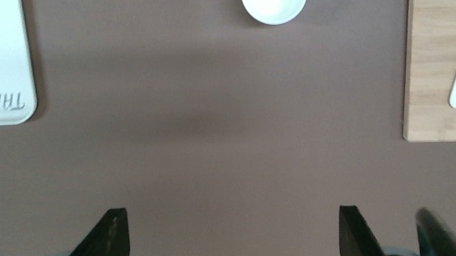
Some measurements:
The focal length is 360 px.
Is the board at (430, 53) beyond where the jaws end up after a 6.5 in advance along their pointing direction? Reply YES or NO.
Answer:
YES.
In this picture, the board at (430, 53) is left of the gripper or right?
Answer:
right
